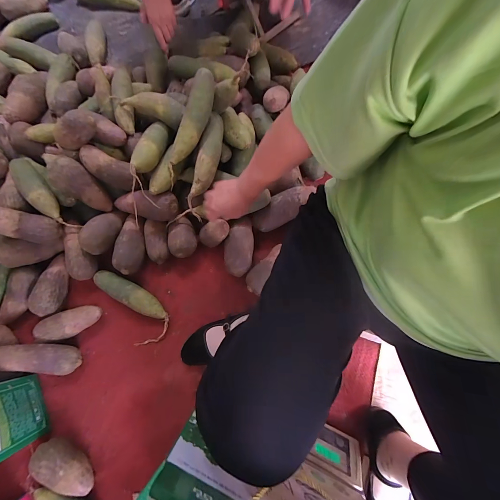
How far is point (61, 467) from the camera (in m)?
0.54
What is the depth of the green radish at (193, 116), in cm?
59.7
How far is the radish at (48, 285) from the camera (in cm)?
65.4
